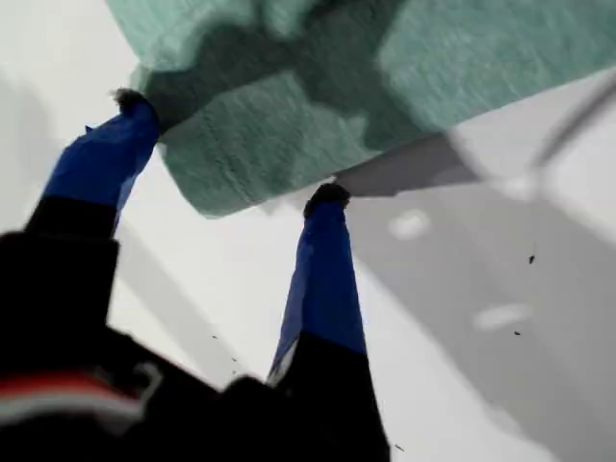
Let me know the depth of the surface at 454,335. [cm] 16.4 cm.
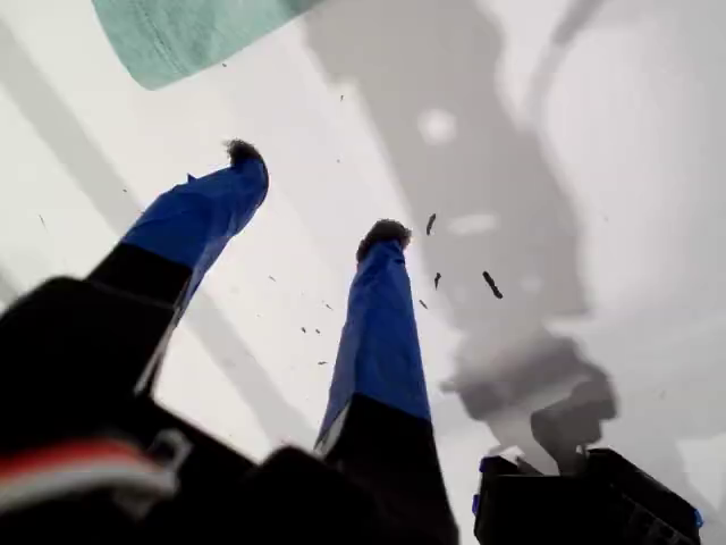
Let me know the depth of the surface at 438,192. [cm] 23.3 cm.
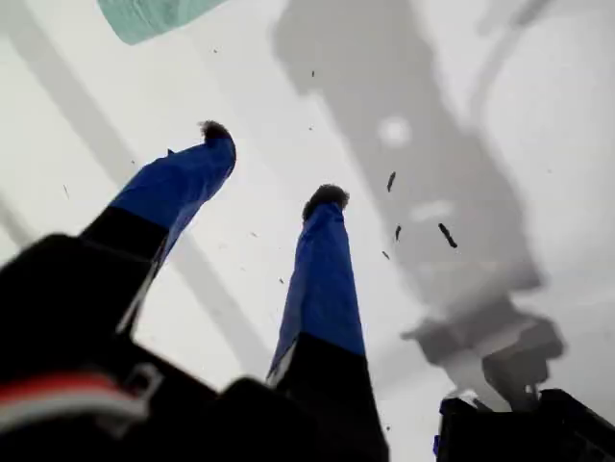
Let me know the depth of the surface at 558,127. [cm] 19.8 cm.
